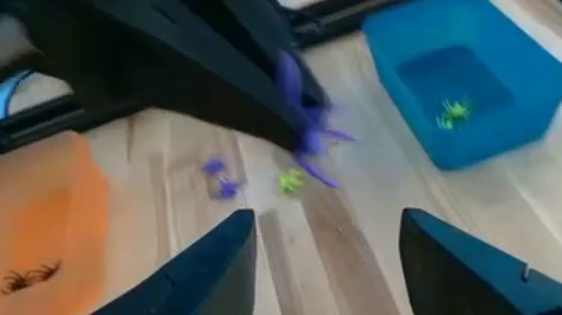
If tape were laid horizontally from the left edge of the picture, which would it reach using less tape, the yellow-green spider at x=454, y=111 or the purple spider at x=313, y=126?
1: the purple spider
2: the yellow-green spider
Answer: 1
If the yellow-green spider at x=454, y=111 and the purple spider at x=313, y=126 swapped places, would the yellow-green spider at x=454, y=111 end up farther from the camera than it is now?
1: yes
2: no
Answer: 2
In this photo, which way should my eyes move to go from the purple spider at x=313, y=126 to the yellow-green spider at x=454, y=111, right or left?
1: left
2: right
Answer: 2
